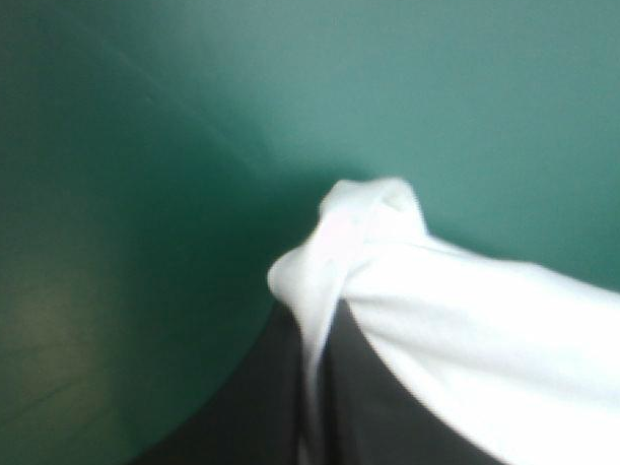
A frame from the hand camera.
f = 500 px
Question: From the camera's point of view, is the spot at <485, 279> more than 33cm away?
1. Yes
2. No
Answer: 2

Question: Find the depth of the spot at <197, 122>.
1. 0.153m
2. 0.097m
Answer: 1

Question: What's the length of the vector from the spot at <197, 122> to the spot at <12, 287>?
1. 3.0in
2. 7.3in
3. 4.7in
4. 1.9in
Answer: 1

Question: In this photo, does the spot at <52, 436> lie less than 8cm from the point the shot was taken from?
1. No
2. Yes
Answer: 1

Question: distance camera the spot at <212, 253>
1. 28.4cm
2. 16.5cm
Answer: 2

